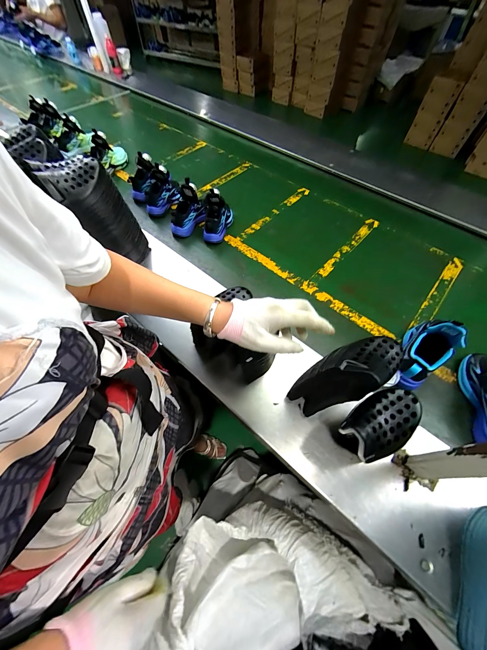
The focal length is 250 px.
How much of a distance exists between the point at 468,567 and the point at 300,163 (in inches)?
53.20

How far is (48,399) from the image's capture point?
0.17m

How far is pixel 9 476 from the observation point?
0.527 ft

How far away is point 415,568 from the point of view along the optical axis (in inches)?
15.87

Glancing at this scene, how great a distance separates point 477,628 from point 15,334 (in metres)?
0.64

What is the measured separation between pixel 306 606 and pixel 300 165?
1429mm

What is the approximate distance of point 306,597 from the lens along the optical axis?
44.0 cm

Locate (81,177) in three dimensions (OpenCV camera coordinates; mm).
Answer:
(-355, -324, 548)

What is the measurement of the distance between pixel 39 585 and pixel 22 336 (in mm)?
272

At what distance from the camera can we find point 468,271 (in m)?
0.80

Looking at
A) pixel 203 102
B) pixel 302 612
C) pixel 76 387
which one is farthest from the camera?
pixel 203 102

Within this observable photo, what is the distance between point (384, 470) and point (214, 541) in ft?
1.37

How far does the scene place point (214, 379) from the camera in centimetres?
57.9

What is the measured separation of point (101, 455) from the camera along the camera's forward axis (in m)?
0.26

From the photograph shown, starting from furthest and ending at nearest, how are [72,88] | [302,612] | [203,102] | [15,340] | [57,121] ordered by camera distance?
[72,88] > [203,102] > [57,121] > [302,612] > [15,340]

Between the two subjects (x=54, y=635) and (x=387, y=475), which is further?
(x=387, y=475)

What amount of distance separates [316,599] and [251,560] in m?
0.13

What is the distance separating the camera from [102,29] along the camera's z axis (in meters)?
1.47

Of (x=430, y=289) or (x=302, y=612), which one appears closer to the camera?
(x=302, y=612)

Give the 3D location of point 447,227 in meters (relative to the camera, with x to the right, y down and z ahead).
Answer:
(0.732, -0.350, 0.897)

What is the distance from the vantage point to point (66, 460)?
223 mm

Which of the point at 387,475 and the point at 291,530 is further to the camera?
the point at 291,530

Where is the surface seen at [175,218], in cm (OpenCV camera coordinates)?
(-22.1, -34.3, 80.9)
